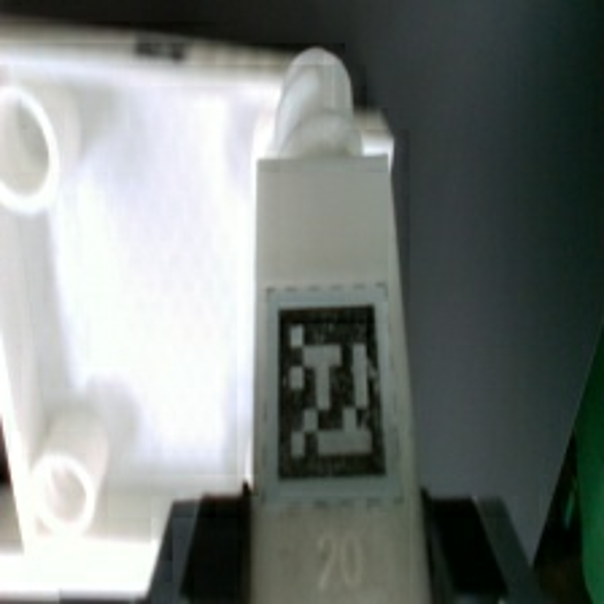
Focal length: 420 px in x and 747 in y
Give me the depth of the point at (440, 138). (in centimeters)
22.1cm
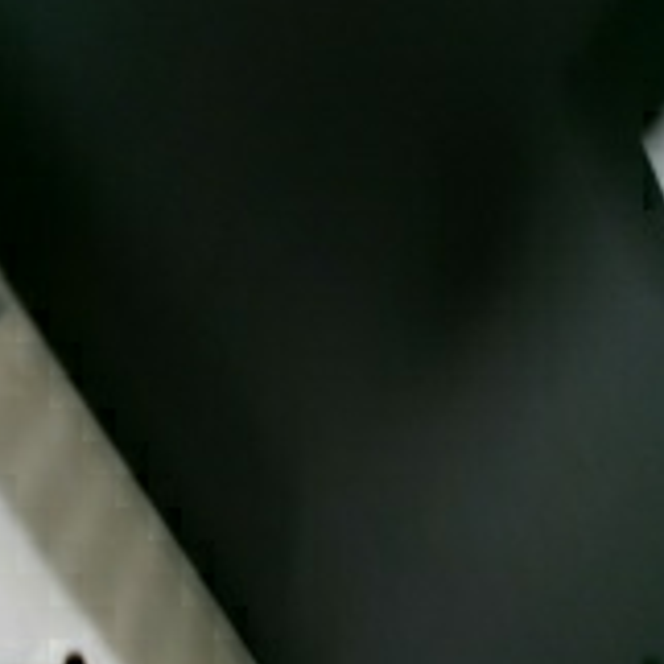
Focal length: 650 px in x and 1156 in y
Give me the depth of the point at (418, 344). (in centimeters)
12.6cm
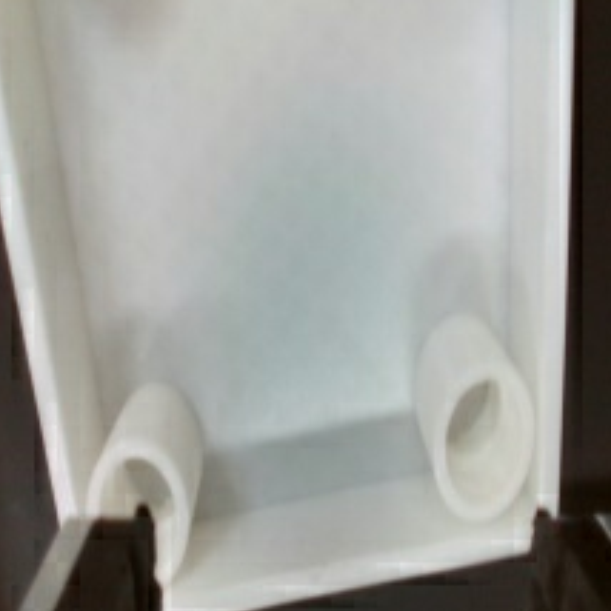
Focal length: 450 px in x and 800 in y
Give me the depth of the point at (64, 346). (in centimeters)
14.4cm
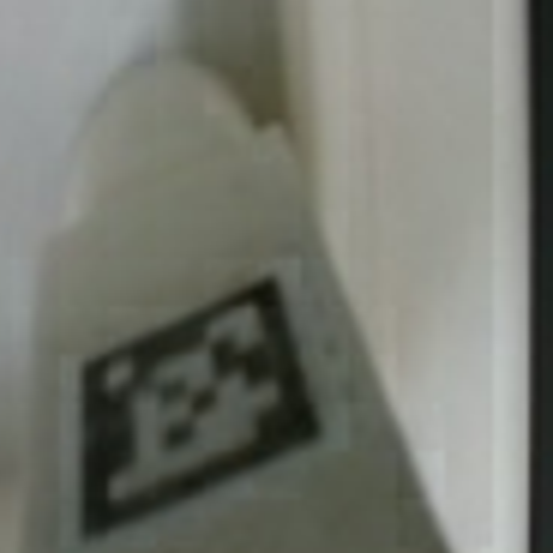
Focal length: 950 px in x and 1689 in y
Give me the depth of the point at (471, 315). (in centimeters)
13.0cm
